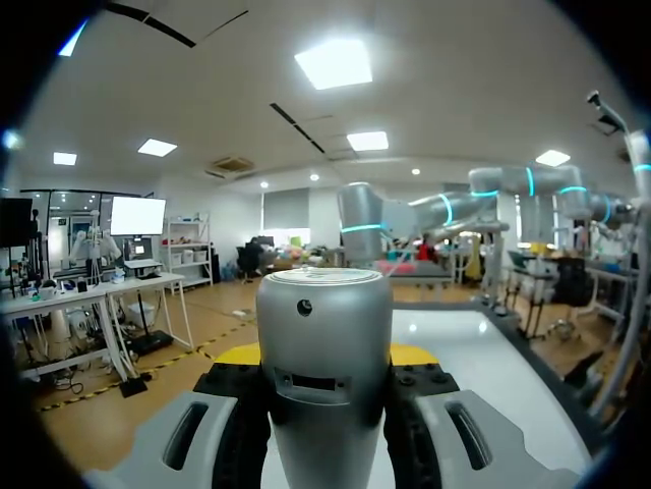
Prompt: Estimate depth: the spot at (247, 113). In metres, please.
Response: 2.16 m, roughly.

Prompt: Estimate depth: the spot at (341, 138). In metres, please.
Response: 3.09 m, roughly.

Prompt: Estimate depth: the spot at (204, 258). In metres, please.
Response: 4.38 m, roughly.

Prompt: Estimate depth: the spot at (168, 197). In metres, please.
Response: 3.63 m, roughly.

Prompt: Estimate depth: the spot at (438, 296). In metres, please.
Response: 1.61 m, roughly.

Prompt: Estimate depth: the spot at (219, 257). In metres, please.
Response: 4.92 m, roughly.

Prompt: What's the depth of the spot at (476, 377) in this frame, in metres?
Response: Approximately 0.31 m.

